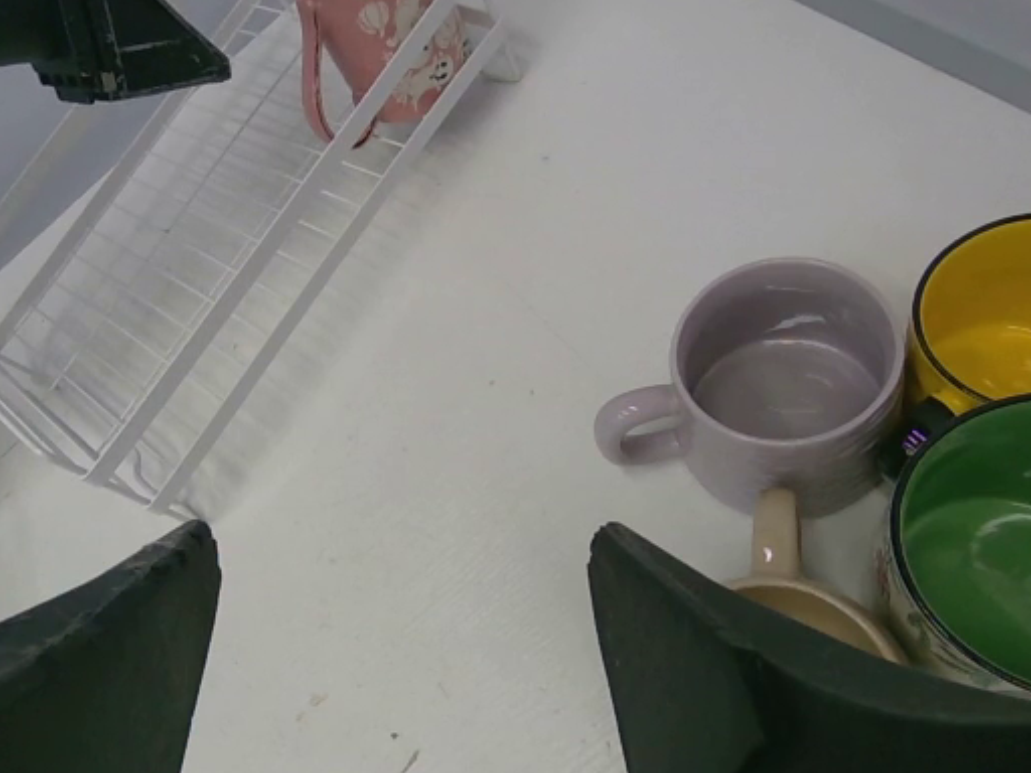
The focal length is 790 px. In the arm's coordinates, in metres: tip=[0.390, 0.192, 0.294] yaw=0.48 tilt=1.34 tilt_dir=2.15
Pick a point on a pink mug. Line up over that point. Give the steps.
Pink mug: pixel (357, 3)
Where the gripper would land: (634, 701)
Offset right in the image: about -0.090 m
Offset up in the image: about 0.374 m
Image right, in the arm's axes = (cos(yaw), sin(yaw)) = (cos(0.48), sin(0.48)) = (0.887, 0.462)
Image up, in the arm's axes = (-sin(yaw), cos(yaw)) = (-0.462, 0.887)
Move = offset right * image right + offset up * image up = -0.090 * (0.887, 0.462) + 0.374 * (-0.462, 0.887) = (-0.253, 0.290) m
Target = tip + move = (0.390, 0.192) + (-0.253, 0.290) = (0.137, 0.482) m
Distance to move = sqrt((-0.253)^2 + 0.290^2) = 0.385 m
Lined up before the move (within 0.02 m)? 0.385 >= 0.02, so no
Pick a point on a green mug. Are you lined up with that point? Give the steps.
Green mug: pixel (965, 552)
Where the gripper would land: (634, 701)
Offset right in the image: about 0.151 m
Offset up in the image: about 0.054 m
Image right, in the arm's axes = (cos(yaw), sin(yaw)) = (cos(0.48), sin(0.48)) = (0.887, 0.462)
Image up, in the arm's axes = (-sin(yaw), cos(yaw)) = (-0.462, 0.887)
Move = offset right * image right + offset up * image up = 0.151 * (0.887, 0.462) + 0.054 * (-0.462, 0.887) = (0.109, 0.118) m
Target = tip + move = (0.390, 0.192) + (0.109, 0.118) = (0.499, 0.310) m
Distance to move = sqrt(0.109^2 + 0.118^2) = 0.161 m
Lined up (within 0.02 m)? 0.161 >= 0.02, so no
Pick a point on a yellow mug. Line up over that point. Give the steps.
Yellow mug: pixel (979, 339)
Where the gripper would land: (634, 701)
Offset right in the image: about 0.180 m
Offset up in the image: about 0.152 m
Image right, in the arm's axes = (cos(yaw), sin(yaw)) = (cos(0.48), sin(0.48)) = (0.887, 0.462)
Image up, in the arm's axes = (-sin(yaw), cos(yaw)) = (-0.462, 0.887)
Move = offset right * image right + offset up * image up = 0.180 * (0.887, 0.462) + 0.152 * (-0.462, 0.887) = (0.089, 0.218) m
Target = tip + move = (0.390, 0.192) + (0.089, 0.218) = (0.479, 0.410) m
Distance to move = sqrt(0.089^2 + 0.218^2) = 0.235 m
Lined up before the move (within 0.02 m)? 0.235 >= 0.02, so no
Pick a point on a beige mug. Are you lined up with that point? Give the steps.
Beige mug: pixel (778, 586)
Where the gripper would land: (634, 701)
Offset right in the image: about 0.070 m
Offset up in the image: about 0.028 m
Image right, in the arm's axes = (cos(yaw), sin(yaw)) = (cos(0.48), sin(0.48)) = (0.887, 0.462)
Image up, in the arm's axes = (-sin(yaw), cos(yaw)) = (-0.462, 0.887)
Move = offset right * image right + offset up * image up = 0.070 * (0.887, 0.462) + 0.028 * (-0.462, 0.887) = (0.049, 0.057) m
Target = tip + move = (0.390, 0.192) + (0.049, 0.057) = (0.439, 0.249) m
Distance to move = sqrt(0.049^2 + 0.057^2) = 0.075 m
Lined up (within 0.02 m)? 0.075 >= 0.02, so no
